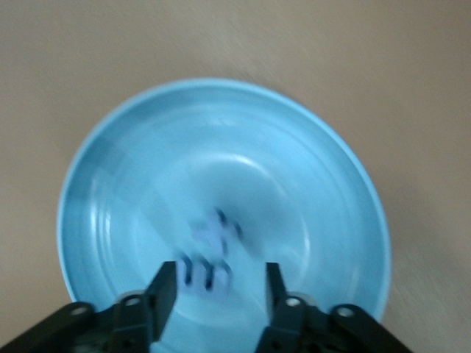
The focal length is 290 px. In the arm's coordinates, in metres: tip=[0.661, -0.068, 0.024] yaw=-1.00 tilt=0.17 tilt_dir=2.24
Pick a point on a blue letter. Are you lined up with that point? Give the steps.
Blue letter: pixel (217, 241)
Spot straight below the gripper: (227, 272)
Error right in the picture ≈ -0.006 m
Error up in the picture ≈ 0.020 m
Picture right, in the arm's axes = (cos(yaw), sin(yaw)) = (cos(-1.00), sin(-1.00)) = (0.540, -0.841)
Picture up, in the arm's axes = (-sin(yaw), cos(yaw)) = (0.841, 0.540)
Move = error right · picture right + error up · picture up = -0.006 · (0.540, -0.841) + 0.020 · (0.841, 0.540) = (0.014, 0.016) m
New position = tip + move = (0.661, -0.068) + (0.014, 0.016) = (0.675, -0.052) m
Distance to move = √(0.014² + 0.016²) = 0.021 m
Lined up (within 0.02 m)? 0.021 ≥ 0.02, so no
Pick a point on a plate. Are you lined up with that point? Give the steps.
Plate: pixel (324, 169)
Spot straight below the gripper: (227, 272)
Error right in the picture ≈ 0.058 m
Error up in the picture ≈ 0.067 m
Picture right, in the arm's axes = (cos(yaw), sin(yaw)) = (cos(-1.00), sin(-1.00)) = (0.540, -0.841)
Picture up, in the arm's axes = (-sin(yaw), cos(yaw)) = (0.841, 0.540)
Move = error right · picture right + error up · picture up = 0.058 · (0.540, -0.841) + 0.067 · (0.841, 0.540) = (0.088, -0.013) m
New position = tip + move = (0.661, -0.068) + (0.088, -0.013) = (0.749, -0.081) m
Distance to move = √(0.088² + (-0.013)²) = 0.089 m
Lined up (within 0.02 m)? 0.089 ≥ 0.02, so no
